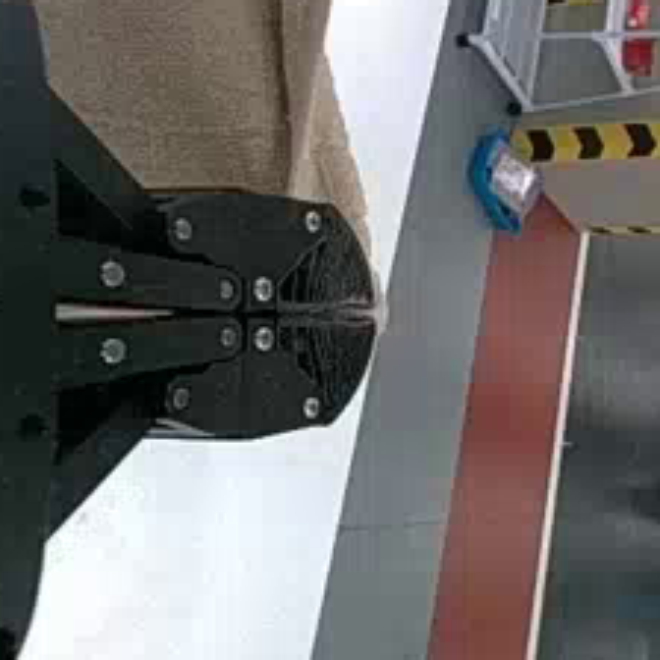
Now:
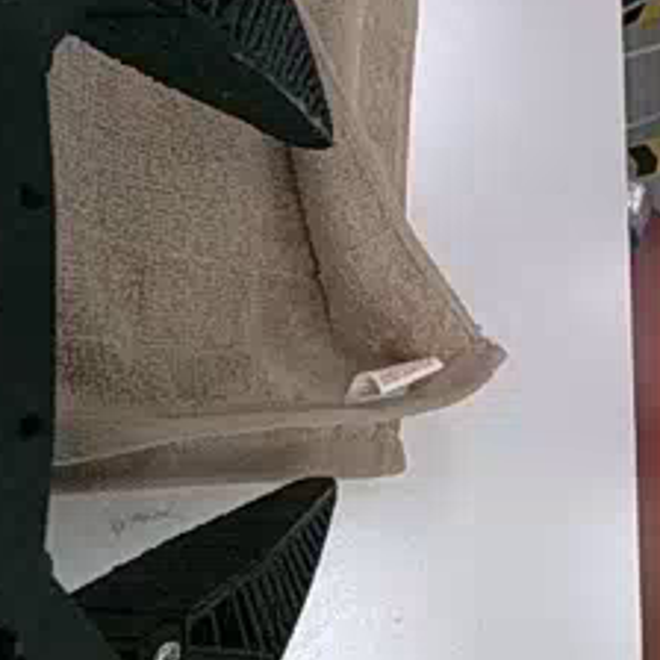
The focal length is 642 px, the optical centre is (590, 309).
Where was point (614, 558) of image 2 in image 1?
[282, 602]
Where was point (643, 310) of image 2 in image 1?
[514, 296]
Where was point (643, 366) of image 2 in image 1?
[503, 352]
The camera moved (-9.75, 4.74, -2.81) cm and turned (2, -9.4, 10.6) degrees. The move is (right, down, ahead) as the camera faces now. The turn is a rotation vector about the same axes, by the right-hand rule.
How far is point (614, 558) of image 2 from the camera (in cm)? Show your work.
Match in image 1: (282, 602)
Lens distortion: small
Without the rotation = (282, 602) rotated by (-2, 9.4, -10.6) degrees = (456, 653)
Parallax in x = 456 - 614 = -158 px
Pixels from centre = 456 - 590 = -134 px
Depth = (focal length * move right - pixels from centre * move ahead) / parallax = (642 * (-9.75) - (-134) * (-2.81)) / (-158) = (-6259.5 - 376.54) / (-158) = -6636.04 / (-158) = 42.0 cm
